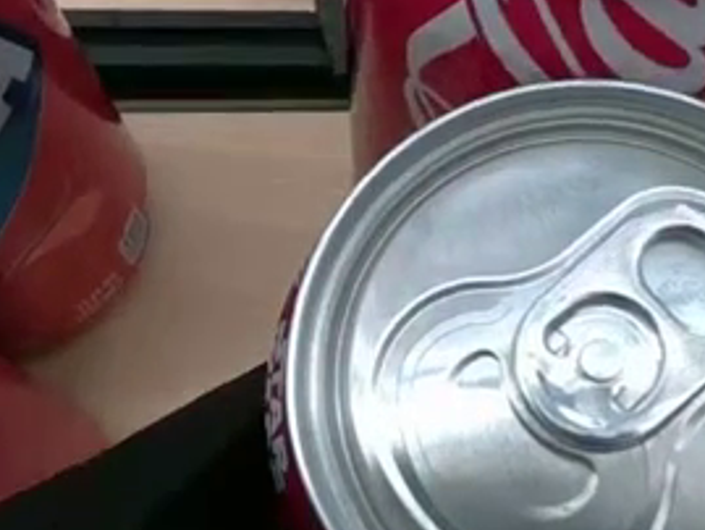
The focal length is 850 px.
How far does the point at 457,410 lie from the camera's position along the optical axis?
70mm

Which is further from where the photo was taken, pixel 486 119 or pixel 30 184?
pixel 30 184

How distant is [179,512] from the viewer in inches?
2.98

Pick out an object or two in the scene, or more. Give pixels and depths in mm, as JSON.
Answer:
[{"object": "red Coca-Cola can", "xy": [596, 381], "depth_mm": 68}]

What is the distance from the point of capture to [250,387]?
0.098 meters

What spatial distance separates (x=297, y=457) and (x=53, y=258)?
119 mm

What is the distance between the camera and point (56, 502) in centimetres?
7.2

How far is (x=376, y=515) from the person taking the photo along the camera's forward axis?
6.9 cm

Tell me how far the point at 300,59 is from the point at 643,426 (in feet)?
0.658

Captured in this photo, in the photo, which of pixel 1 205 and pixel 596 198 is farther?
pixel 1 205

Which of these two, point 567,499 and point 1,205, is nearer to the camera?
point 567,499

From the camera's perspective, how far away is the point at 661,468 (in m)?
0.067

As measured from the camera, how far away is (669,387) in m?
0.068

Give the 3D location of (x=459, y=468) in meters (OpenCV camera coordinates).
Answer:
(0.009, 0.016, 0.069)

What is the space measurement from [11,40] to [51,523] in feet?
0.290

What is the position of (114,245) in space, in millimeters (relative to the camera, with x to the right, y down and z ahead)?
(-51, -4, 196)

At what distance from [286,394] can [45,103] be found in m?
0.097

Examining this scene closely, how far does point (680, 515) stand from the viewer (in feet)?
0.217
